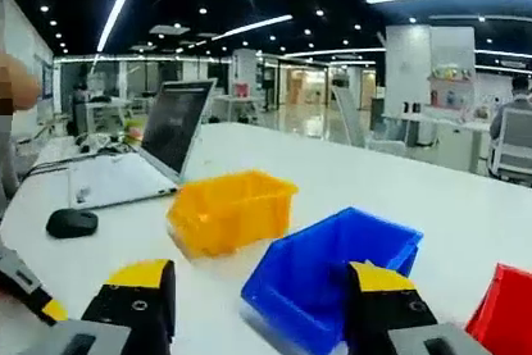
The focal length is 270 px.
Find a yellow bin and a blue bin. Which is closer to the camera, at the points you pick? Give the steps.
Yellow bin: pixel (222, 213), depth ≈ 33.9 cm
Blue bin: pixel (296, 286), depth ≈ 27.1 cm
Compare the depths: 27.1 < 33.9
Closer: blue bin
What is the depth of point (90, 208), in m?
0.439
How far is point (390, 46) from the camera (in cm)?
455.8
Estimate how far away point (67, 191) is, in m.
0.515
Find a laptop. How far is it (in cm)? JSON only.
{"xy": [145, 173], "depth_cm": 63.5}
